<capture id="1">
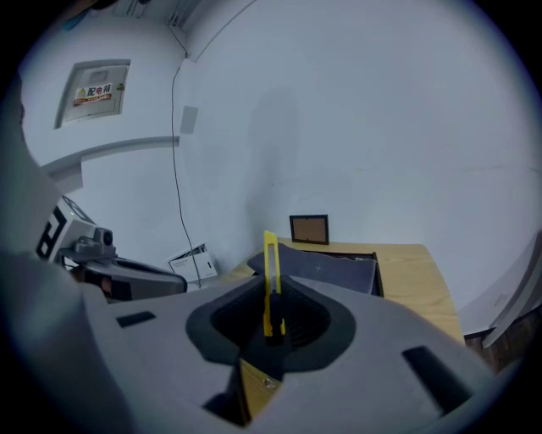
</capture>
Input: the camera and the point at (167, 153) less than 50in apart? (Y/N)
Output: Y
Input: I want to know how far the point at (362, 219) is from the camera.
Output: 14.0in
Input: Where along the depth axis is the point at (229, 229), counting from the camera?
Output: 31.8in
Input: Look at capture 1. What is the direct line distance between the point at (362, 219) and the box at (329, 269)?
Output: 9.4in
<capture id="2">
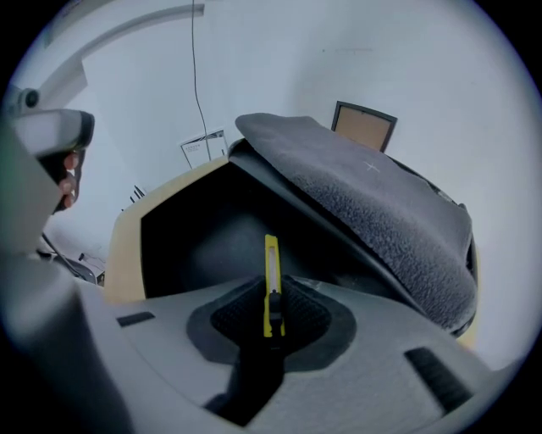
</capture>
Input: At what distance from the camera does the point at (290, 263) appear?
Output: 4.9in
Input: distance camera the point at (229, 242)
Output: 5.6in
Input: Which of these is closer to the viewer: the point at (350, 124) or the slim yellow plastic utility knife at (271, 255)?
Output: the slim yellow plastic utility knife at (271, 255)
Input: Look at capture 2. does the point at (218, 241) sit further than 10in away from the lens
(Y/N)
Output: N
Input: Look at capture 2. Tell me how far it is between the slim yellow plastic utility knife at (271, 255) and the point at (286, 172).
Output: 3.0in
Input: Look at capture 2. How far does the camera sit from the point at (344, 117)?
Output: 9.7in
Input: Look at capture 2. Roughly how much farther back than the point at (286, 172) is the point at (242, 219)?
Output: 2.5in
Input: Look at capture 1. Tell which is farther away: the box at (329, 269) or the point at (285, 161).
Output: the point at (285, 161)
